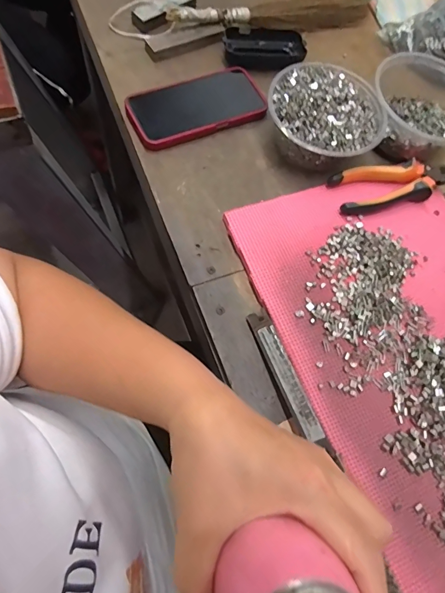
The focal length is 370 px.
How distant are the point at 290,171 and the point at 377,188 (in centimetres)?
10.4

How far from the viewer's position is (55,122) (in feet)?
2.790

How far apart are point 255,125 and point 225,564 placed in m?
0.455

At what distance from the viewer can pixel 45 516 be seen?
188mm

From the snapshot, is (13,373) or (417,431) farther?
(417,431)

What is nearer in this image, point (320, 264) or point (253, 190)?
point (320, 264)

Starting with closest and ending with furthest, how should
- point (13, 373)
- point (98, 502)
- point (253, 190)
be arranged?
point (98, 502)
point (13, 373)
point (253, 190)

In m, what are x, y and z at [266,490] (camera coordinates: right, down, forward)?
(0.021, 0.094, 0.178)

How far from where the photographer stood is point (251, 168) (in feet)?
1.470

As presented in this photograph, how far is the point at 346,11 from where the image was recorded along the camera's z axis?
559mm

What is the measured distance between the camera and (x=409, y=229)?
423 millimetres

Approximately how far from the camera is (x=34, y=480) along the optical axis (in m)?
0.188

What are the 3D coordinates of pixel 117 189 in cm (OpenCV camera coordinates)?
(-31.4, -32.0, 109.5)

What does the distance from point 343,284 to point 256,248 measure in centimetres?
9.8

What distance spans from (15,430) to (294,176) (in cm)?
39.2

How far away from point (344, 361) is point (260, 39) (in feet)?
1.468

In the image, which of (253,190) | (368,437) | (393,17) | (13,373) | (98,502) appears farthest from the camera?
(393,17)

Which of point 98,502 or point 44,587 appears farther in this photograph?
point 98,502

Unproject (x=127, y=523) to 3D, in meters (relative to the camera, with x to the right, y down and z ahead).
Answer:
(-0.062, 0.148, 0.240)

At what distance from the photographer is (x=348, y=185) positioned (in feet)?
1.414

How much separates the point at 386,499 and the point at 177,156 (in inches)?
16.21

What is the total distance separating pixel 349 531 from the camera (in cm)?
16.5

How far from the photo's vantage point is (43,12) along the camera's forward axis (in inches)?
40.15
